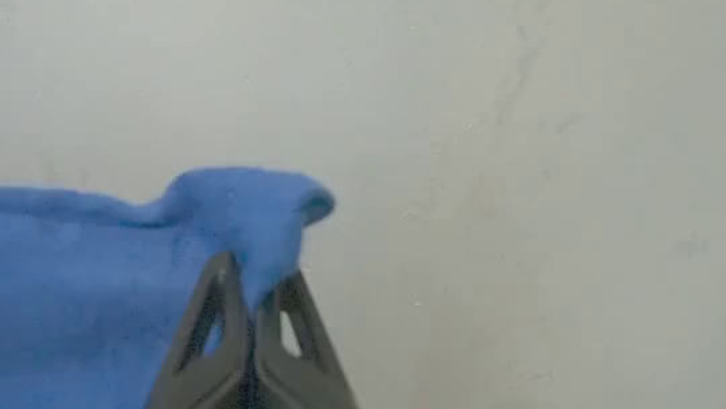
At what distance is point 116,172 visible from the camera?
35.1cm

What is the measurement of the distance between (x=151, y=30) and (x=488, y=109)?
6.77 inches

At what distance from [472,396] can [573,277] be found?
0.103 metres

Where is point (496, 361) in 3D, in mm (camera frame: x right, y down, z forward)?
(78, 93, 417)

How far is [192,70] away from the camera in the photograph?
0.327m

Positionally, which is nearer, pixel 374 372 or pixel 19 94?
pixel 19 94

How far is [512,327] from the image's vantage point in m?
0.403

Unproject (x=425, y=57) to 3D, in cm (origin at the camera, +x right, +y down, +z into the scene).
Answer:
(2.9, -7.1, 32.7)

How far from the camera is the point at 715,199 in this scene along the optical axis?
0.365 m

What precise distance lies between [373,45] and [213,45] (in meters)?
0.079

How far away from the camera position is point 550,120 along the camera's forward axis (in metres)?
0.341

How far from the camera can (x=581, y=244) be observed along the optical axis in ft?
1.231

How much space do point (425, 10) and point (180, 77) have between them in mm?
125

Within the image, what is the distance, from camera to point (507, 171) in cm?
35.3

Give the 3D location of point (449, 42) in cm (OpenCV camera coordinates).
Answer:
(4.0, -7.7, 32.5)

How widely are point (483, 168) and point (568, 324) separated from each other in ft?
0.377

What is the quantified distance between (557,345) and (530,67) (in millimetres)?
171

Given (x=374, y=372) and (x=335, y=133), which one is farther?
(x=374, y=372)

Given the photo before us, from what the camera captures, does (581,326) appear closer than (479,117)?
No

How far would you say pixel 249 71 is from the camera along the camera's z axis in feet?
1.072

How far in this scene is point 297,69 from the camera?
1.072 feet
